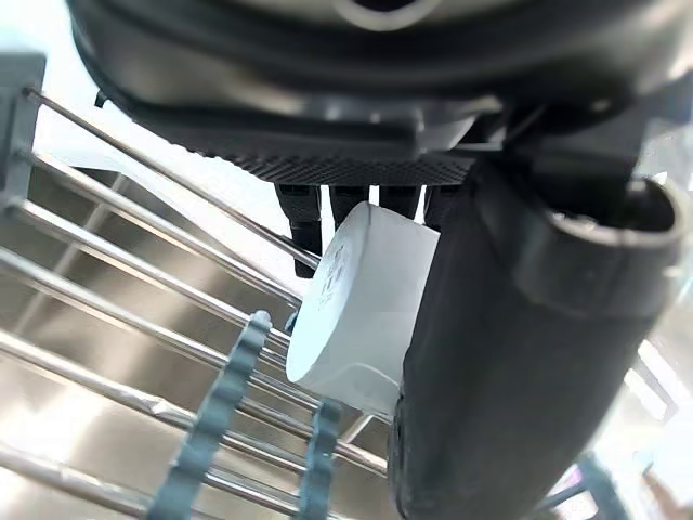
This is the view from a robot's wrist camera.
* **range to the surface at 290,209:** 14.1 centimetres.
* **the surface at 337,397 to the surface at 290,209 straight line:** 8.2 centimetres.
* **estimated depth of the surface at 338,300:** 9.3 centimetres.
* **distance from camera to the surface at 337,397:** 9.7 centimetres.
* **distance between the surface at 106,74 and the surface at 352,228:** 6.7 centimetres.
* **farther item, the surface at 315,171 vs the surface at 106,74:** The surface at 315,171.
* **est. distance the surface at 315,171 to the surface at 507,29:** 5.1 centimetres.
